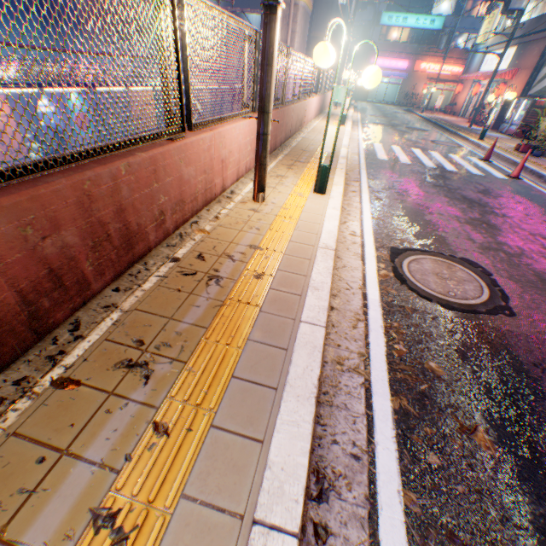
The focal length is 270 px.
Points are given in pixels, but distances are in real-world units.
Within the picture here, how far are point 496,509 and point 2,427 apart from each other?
2874mm

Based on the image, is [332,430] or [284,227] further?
[284,227]

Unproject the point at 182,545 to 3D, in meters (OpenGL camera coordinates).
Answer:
(-0.40, -1.21, -1.21)

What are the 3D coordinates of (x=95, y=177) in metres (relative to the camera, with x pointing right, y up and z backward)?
(-1.35, 0.72, -2.07)

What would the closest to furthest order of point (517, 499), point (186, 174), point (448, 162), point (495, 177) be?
point (517, 499) < point (186, 174) < point (495, 177) < point (448, 162)

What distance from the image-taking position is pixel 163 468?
1.42 meters

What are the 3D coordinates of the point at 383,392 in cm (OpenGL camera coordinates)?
(87, -95, -215)

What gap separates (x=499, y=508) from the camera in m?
1.61

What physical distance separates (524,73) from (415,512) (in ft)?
92.5

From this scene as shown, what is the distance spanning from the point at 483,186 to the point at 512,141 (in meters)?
12.4

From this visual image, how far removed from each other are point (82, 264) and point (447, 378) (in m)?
3.13

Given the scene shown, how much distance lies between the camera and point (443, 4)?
1348 inches

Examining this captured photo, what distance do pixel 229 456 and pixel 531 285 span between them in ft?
14.3

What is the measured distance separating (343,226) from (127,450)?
4023 mm

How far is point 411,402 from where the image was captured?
211 cm

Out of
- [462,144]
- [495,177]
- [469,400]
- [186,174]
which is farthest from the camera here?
[462,144]

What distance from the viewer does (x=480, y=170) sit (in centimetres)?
936

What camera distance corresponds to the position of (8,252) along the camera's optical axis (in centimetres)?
160

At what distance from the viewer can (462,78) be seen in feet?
88.4

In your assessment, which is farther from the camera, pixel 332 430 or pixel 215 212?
pixel 215 212

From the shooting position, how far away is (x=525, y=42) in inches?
770

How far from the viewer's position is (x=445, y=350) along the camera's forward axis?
2578mm

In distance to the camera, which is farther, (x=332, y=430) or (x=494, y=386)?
(x=494, y=386)
